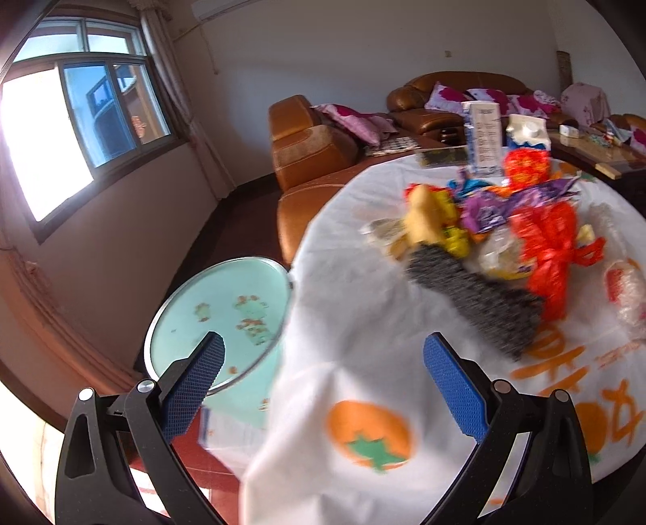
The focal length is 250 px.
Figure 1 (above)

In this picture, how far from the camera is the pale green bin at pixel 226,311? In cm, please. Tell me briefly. Somewhere near 39.5 centimeters.
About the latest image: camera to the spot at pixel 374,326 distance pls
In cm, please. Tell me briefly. Close to 17.9 centimeters.
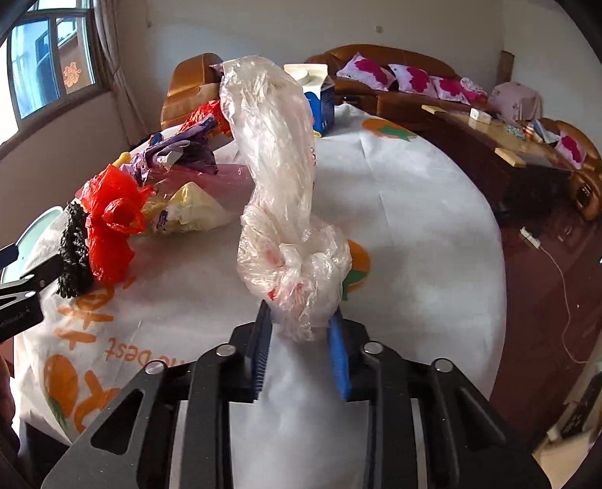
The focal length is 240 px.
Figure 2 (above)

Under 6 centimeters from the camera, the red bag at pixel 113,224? No.
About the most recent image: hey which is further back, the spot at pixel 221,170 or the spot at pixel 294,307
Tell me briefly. Looks like the spot at pixel 221,170.
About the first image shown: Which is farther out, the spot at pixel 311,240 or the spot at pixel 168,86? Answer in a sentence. The spot at pixel 168,86 is farther.
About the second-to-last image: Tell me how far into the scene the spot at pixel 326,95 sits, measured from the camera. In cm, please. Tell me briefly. Around 215.9 centimeters.
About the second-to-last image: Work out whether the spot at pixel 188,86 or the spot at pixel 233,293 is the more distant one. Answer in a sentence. I'd go with the spot at pixel 188,86.
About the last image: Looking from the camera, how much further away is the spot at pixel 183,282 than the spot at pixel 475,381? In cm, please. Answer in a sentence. That's about 6.5 centimeters.
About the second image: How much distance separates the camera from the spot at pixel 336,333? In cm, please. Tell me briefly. Close to 9.0 centimeters.
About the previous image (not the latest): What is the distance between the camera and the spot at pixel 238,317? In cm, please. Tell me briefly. Maybe 40.8 centimeters.
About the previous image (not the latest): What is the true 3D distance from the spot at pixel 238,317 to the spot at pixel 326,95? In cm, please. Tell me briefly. Around 255.8 centimeters, point to point.
